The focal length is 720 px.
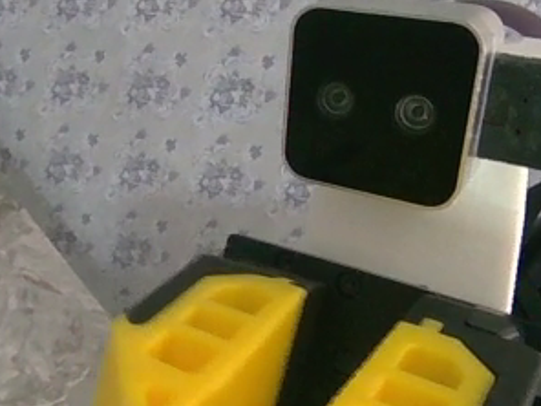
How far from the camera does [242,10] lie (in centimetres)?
64.7

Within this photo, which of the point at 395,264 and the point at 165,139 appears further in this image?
the point at 165,139

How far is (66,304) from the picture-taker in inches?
26.56

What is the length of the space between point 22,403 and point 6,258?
0.14 metres

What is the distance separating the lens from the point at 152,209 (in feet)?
2.33

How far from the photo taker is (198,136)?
2.236 ft

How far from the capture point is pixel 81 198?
72.4cm

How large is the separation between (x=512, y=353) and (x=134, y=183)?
0.60 meters

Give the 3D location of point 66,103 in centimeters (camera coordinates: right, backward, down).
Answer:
(-20.5, -70.1, -10.0)

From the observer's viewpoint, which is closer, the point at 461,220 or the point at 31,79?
the point at 461,220

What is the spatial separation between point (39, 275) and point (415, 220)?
55.4 cm

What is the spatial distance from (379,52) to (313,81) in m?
0.01

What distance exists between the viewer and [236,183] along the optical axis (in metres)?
0.69

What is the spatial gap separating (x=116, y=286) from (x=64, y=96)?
204mm

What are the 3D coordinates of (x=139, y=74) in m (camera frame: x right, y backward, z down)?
(-0.126, -0.679, -0.124)

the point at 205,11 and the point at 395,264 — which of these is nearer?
the point at 395,264

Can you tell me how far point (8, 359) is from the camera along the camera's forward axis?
570mm

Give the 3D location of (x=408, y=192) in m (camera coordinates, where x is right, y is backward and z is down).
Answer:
(0.030, -0.167, -0.002)

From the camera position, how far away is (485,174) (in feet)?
0.56

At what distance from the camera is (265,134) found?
0.67 metres
